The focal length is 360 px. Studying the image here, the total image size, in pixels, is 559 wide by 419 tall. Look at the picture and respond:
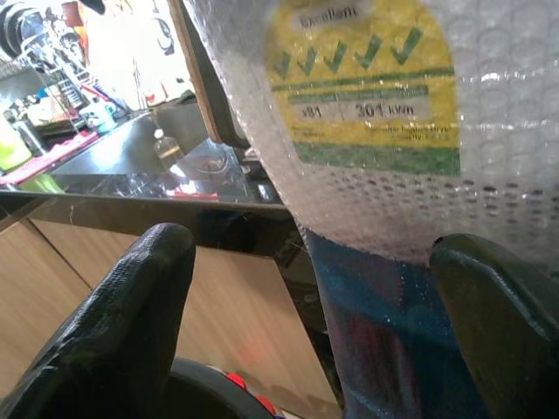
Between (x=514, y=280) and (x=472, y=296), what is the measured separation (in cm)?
1.4

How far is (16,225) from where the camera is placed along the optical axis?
1.025m

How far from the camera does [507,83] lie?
101mm

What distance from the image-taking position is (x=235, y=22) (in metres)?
0.141

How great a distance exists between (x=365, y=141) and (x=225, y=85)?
8.5cm

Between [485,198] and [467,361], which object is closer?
[467,361]

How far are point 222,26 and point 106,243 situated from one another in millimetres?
810

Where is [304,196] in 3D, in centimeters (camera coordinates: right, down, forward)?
(1.2, -0.6, 20.5)

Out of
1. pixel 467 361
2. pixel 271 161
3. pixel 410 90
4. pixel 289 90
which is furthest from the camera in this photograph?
pixel 271 161

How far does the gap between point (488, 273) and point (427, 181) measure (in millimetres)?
73

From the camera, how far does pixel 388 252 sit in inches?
7.75

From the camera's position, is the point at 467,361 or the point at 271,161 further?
the point at 271,161

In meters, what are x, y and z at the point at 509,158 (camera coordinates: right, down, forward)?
(0.075, -0.016, 0.116)

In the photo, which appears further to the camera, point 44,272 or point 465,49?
point 44,272

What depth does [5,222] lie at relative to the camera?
1032 millimetres

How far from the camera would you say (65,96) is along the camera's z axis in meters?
1.253

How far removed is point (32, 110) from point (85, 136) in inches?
13.68

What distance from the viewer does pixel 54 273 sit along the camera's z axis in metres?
1.116

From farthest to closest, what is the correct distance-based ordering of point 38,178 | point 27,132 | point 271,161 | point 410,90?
point 27,132, point 38,178, point 271,161, point 410,90

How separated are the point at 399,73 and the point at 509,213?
2.68 inches

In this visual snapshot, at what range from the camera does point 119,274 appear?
69 mm

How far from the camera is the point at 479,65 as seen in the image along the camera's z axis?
10.2cm

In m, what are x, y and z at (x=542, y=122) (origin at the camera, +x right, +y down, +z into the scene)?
(0.077, -0.025, 0.104)
